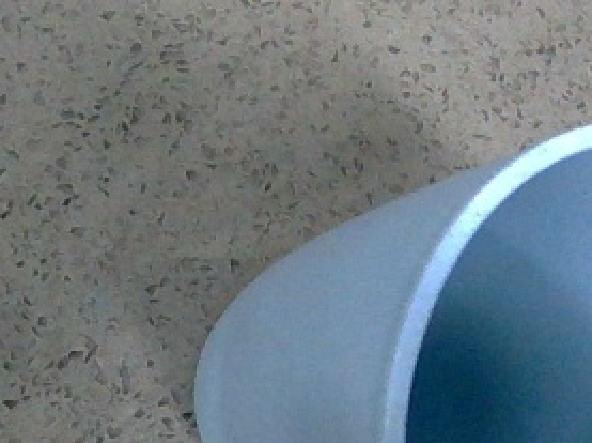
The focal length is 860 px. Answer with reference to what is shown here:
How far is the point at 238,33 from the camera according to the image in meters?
0.202

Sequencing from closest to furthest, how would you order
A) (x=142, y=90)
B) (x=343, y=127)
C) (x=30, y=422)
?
(x=30, y=422) < (x=142, y=90) < (x=343, y=127)

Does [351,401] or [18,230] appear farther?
[18,230]

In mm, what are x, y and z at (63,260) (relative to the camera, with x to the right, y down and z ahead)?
(-49, 8, 175)

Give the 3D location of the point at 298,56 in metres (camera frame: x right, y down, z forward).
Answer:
(0.000, -0.039, 0.208)

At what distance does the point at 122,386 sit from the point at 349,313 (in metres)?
0.089

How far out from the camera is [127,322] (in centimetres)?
17.9

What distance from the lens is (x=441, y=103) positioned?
224mm

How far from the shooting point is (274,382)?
0.391ft

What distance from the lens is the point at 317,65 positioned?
21.0cm

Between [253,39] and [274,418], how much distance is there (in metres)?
0.111

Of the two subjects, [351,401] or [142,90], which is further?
[142,90]

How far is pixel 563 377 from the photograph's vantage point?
15.9 centimetres

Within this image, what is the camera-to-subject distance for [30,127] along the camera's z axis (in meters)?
0.177

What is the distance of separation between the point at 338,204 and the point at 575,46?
0.090m

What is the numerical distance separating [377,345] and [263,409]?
0.035 m

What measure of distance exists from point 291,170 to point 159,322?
48 mm

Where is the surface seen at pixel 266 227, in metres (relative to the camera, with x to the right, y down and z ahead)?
(-0.007, 0.002, 0.197)

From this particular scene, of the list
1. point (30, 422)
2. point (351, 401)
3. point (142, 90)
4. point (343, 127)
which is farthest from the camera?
point (343, 127)

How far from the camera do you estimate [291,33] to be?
0.208 m

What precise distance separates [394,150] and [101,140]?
0.074 metres

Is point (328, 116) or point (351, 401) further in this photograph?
point (328, 116)

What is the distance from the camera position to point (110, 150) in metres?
0.184
